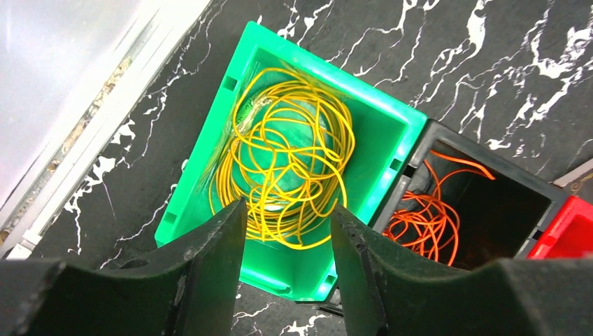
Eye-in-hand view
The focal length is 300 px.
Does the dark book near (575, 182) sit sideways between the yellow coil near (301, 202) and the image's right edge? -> yes
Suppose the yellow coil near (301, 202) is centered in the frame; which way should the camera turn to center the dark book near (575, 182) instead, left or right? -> right
